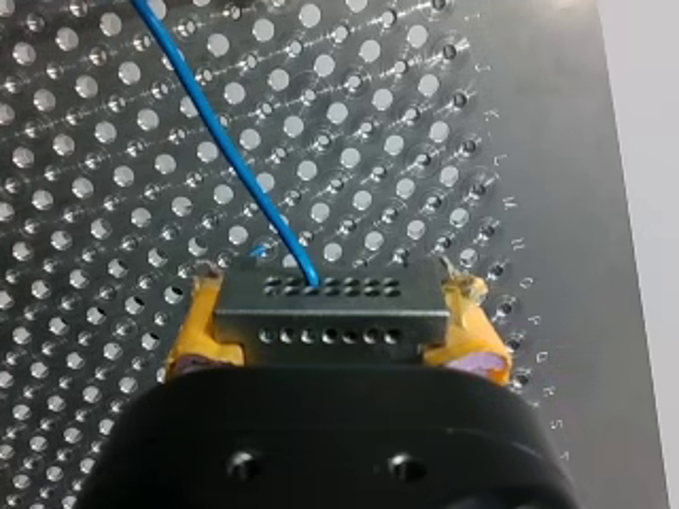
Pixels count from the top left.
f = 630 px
Which is the far one, the surface at (x=66, y=459) or the surface at (x=145, y=102)?
Answer:
The surface at (x=66, y=459).
In this picture, how far from the camera is the surface at (x=287, y=143)?
Answer:
0.279 meters.
So how far away from us is the surface at (x=508, y=162) in this picture?
Answer:
0.281 meters.
What distance is the surface at (x=145, y=302) from the camera at?
Answer:
0.306 meters.
How far back from the lens is the surface at (x=567, y=85)?
Answer:
0.269 meters.
Where along the depth axis is the surface at (x=274, y=255), counting from the camera?
Answer:
0.296 meters.
Using depth, how far is the surface at (x=145, y=102) from the surface at (x=567, y=85)?
Answer:
0.179 meters.
